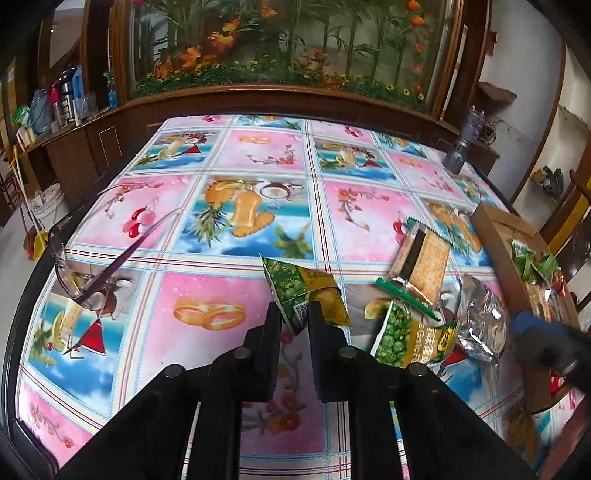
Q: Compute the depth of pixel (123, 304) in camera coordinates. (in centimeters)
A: 14.0 centimeters
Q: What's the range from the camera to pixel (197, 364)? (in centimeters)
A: 12.4 centimeters
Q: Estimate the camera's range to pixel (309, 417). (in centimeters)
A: 11.1 centimeters
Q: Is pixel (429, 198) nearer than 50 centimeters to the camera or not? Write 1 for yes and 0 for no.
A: 1
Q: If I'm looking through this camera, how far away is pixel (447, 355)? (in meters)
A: 0.118 meters
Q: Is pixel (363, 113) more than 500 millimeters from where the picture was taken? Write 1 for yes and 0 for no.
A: 1
